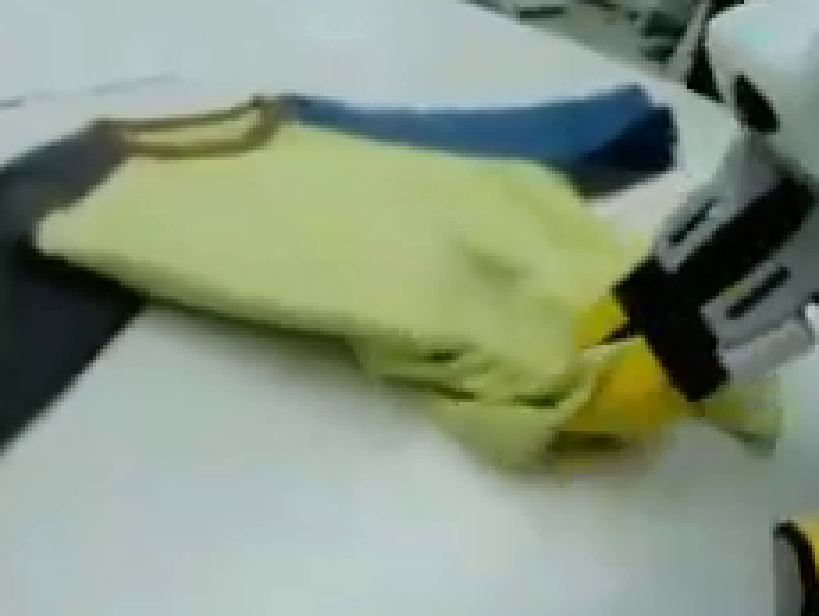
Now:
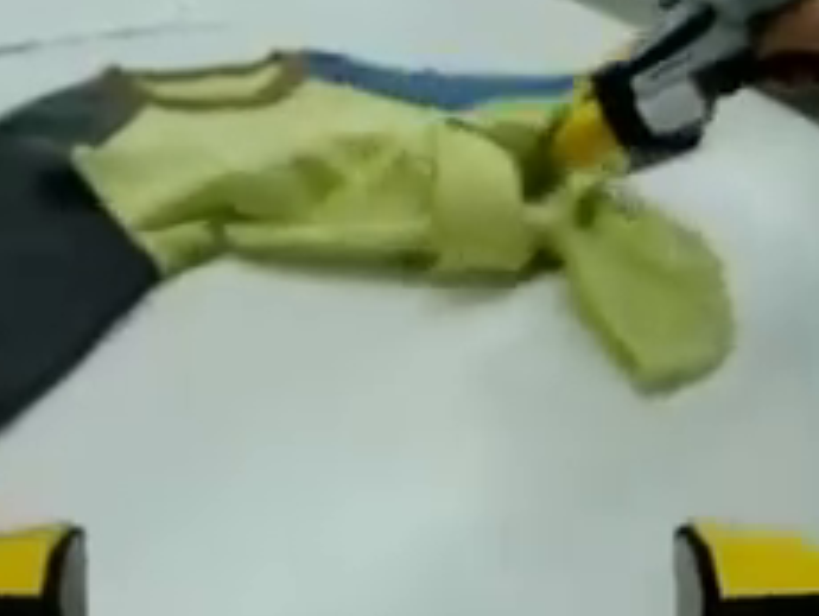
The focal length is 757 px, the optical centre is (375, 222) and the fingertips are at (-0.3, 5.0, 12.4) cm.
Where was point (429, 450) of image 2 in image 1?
[412, 474]
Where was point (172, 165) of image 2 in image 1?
[156, 210]
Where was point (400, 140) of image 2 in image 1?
[382, 181]
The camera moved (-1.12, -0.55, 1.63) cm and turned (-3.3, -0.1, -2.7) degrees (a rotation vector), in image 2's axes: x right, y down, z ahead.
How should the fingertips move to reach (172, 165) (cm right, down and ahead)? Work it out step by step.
In image 1: (156, 210)
Lens distortion: too large to triangulate
Estimated depth ≈ 35.2 cm
Right of the camera ≈ -9.7 cm
Down from the camera ≈ -2.7 cm
From the fingertips = (right, down, depth) - fingertips = (-9.7, -2.7, 35.2) - (-0.3, 5.0, 12.4) = (-9.4, -7.7, 22.8) cm
Between the fingers? no
